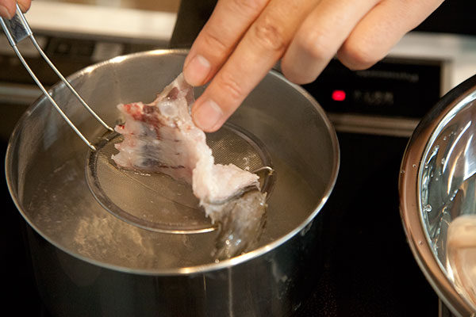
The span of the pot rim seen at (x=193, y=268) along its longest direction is 5.8 in.
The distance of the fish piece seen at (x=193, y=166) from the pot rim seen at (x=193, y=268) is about 3.4 in.
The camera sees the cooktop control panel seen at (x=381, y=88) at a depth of 21.9 in.
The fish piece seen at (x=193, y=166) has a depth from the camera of 17.2 in.
